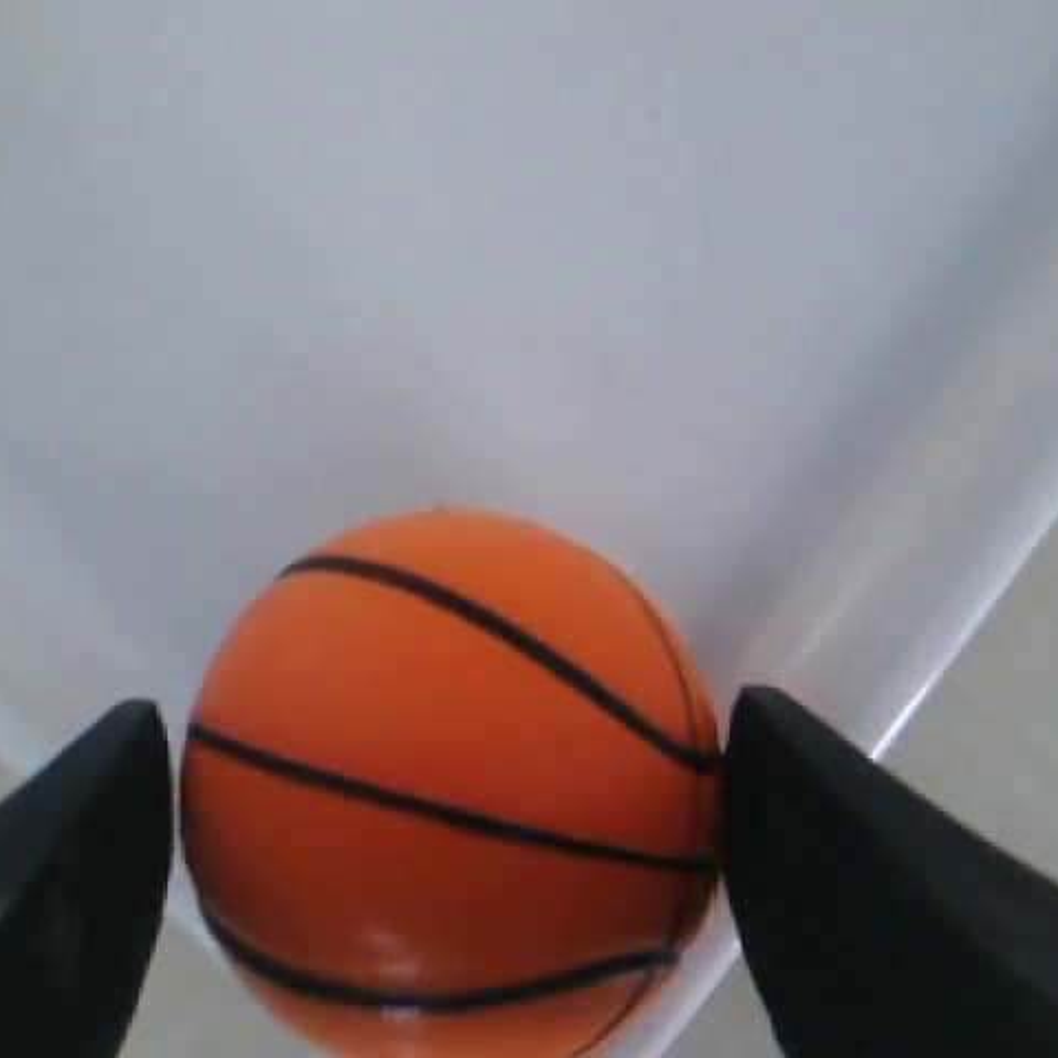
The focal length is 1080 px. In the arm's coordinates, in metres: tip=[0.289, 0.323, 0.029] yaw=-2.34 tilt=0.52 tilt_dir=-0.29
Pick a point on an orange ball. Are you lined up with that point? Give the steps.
Orange ball: at (444, 660)
Going straight down, the gripper lands at: (460, 789)
Gap right in the image ≈ 0.002 m
Gap up in the image ≈ 0.015 m
Image right, in the arm's axes = (cos(yaw), sin(yaw)) = (cos(-2.34), sin(-2.34)) = (-0.696, -0.718)
Image up, in the arm's axes = (-sin(yaw), cos(yaw)) = (0.718, -0.696)
Move = gap right · image right + gap up · image up = 0.002 · (-0.696, -0.718) + 0.015 · (0.718, -0.696) = (0.009, -0.012) m
Target = tip + move = (0.289, 0.323) + (0.009, -0.012) = (0.298, 0.311) m
Length of the move = √(0.009² + (-0.012)²) = 0.015 m
Lined up (within 0.02 m)? 0.015 < 0.02, so yes
